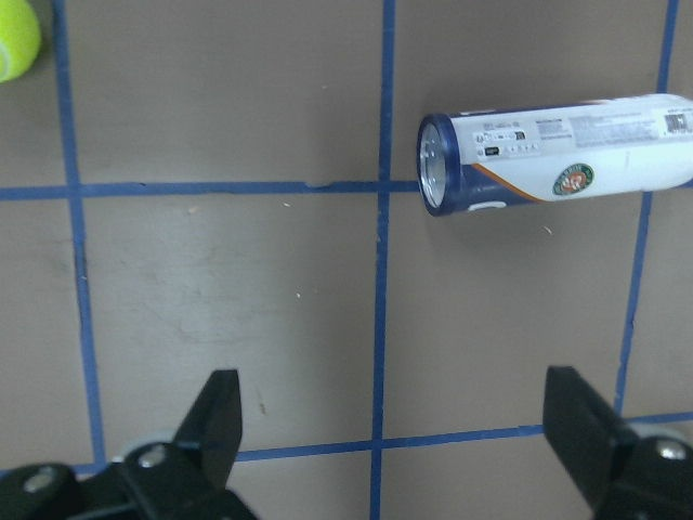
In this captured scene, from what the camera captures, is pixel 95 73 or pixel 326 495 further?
pixel 326 495

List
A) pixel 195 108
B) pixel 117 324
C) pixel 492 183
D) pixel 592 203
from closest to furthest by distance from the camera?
pixel 492 183 < pixel 195 108 < pixel 117 324 < pixel 592 203

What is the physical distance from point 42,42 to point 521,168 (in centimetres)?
35.2

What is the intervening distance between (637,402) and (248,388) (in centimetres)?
37.9

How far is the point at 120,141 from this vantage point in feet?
1.256

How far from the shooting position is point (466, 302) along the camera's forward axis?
45.2 cm

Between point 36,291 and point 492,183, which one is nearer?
point 492,183

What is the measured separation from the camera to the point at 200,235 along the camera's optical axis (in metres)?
0.406

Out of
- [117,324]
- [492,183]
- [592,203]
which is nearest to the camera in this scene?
[492,183]

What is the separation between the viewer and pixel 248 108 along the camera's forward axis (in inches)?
15.36

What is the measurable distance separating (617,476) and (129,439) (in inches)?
16.88

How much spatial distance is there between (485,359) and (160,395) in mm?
289

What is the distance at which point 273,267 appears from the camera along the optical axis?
42.0 cm

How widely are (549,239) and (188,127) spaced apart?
0.317 meters

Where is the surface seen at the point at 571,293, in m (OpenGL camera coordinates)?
(0.198, -0.032, -0.464)

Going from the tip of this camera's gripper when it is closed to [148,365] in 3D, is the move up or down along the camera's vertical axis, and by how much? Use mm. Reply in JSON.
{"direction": "down", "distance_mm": 52}

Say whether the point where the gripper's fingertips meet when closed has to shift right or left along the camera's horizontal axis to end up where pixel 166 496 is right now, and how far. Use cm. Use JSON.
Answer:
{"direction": "left", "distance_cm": 4.4}

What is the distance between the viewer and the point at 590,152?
0.358 meters

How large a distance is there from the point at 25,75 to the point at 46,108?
0.026 m

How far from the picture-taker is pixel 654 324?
1.588 feet

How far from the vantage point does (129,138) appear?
0.383m

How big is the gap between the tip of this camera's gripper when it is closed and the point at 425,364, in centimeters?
31.0

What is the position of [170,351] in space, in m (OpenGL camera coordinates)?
(-0.155, -0.078, -0.424)

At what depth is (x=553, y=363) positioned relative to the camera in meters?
0.478

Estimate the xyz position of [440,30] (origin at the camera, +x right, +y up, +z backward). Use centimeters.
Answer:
(6.6, 17.8, -39.7)

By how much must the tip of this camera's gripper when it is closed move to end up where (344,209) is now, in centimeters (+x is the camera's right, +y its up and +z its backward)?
(-2.0, 7.9, -25.9)
